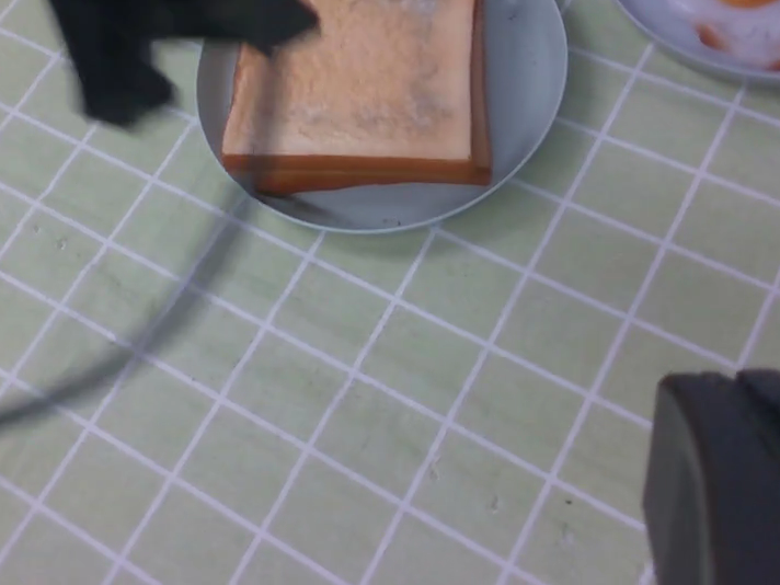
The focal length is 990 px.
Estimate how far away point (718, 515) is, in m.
0.077
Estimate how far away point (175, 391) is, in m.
0.458
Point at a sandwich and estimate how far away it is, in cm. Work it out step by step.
Location: (377, 117)
Endpoints: (233, 81), (484, 70)
Apparent size = sqrt((484 - 233)**2 + (81 - 70)**2) = 251 px
Actual size ~ 11.9 cm
Depth = focal length * actual size / apparent size = 990 * 11.9 / 251 = 46.9 cm
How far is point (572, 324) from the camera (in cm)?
44.2
